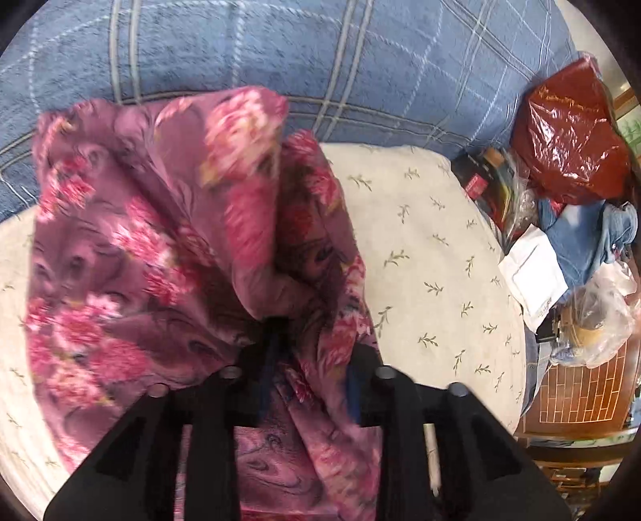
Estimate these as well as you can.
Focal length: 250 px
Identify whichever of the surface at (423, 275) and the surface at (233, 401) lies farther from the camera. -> surface at (423, 275)
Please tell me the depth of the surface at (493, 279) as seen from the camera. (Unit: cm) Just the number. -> 25.3
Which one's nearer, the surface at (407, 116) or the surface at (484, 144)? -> surface at (407, 116)
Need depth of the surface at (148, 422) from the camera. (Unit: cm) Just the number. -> 4.8
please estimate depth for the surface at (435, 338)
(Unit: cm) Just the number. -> 20.0
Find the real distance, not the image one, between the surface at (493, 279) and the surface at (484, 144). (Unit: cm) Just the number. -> 20.0
